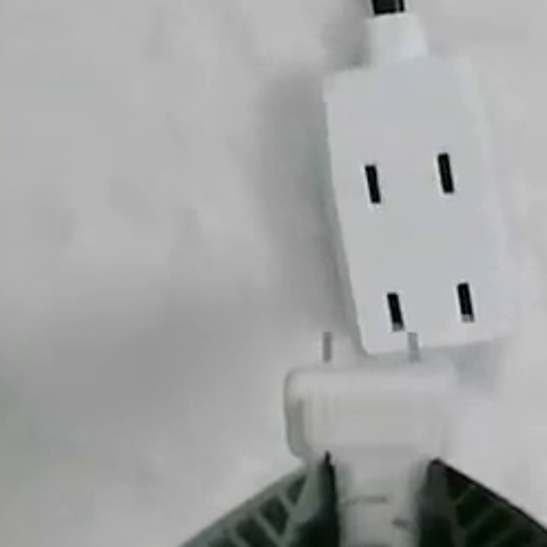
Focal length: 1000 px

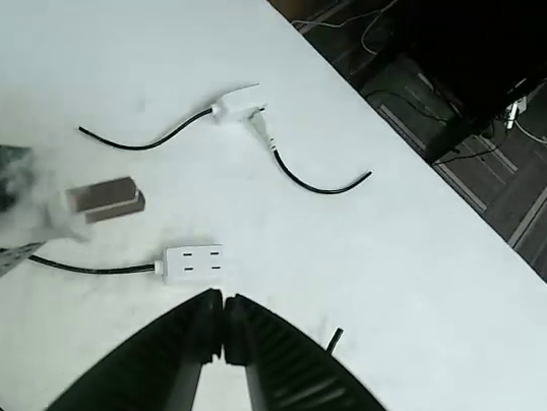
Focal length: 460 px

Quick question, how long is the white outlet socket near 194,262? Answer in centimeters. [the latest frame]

5.7 centimeters.

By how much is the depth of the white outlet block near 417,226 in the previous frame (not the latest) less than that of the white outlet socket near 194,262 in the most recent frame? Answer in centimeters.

21.7 centimeters.

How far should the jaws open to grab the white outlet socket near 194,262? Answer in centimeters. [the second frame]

3.2 centimeters.

